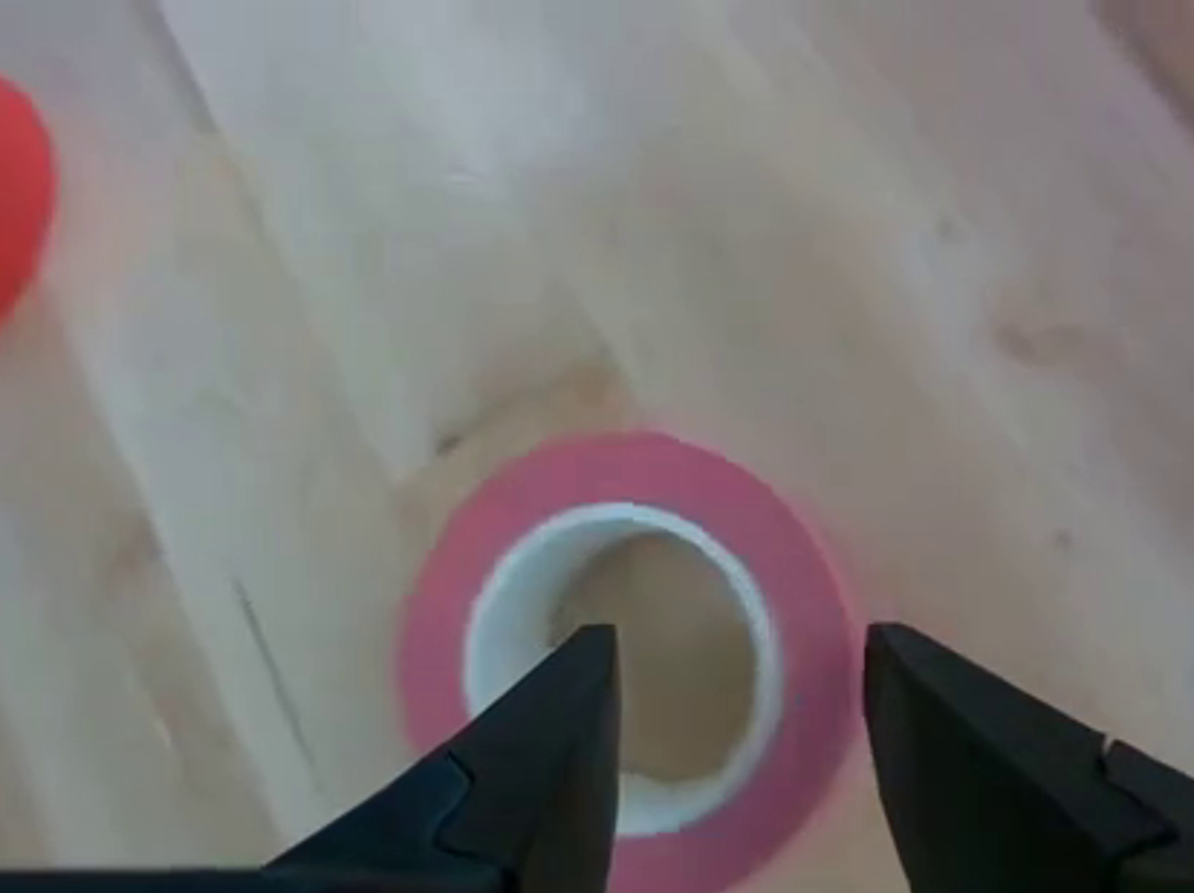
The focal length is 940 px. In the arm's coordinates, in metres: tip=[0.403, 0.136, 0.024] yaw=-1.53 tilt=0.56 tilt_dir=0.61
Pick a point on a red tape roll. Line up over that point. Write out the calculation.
Red tape roll: pixel (787, 778)
Spot straight below the gripper: (779, 672)
Gap right in the image ≈ 0.001 m
Gap up in the image ≈ -0.013 m
Image right, in the arm's axes = (cos(yaw), sin(yaw)) = (cos(-1.53), sin(-1.53)) = (0.041, -0.999)
Image up, in the arm's axes = (-sin(yaw), cos(yaw)) = (0.999, 0.041)
Move = gap right × image right + gap up × image up = 0.001 × (0.041, -0.999) + (-0.013) × (0.999, 0.041) = (-0.013, -0.002) m
Goal = tip + move = (0.403, 0.136) + (-0.013, -0.002) = (0.390, 0.134) m
Length of the move = √((-0.013)² + (-0.002)²) = 0.013 m
Lined up to begin with (within 0.02 m)? 0.013 < 0.02, so yes
